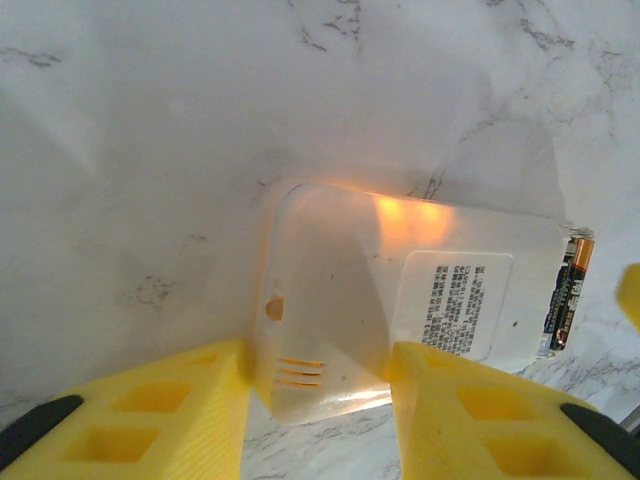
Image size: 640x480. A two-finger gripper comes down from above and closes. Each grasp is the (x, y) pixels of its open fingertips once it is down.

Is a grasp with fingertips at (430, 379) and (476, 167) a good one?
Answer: Yes

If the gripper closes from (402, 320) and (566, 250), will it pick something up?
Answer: No

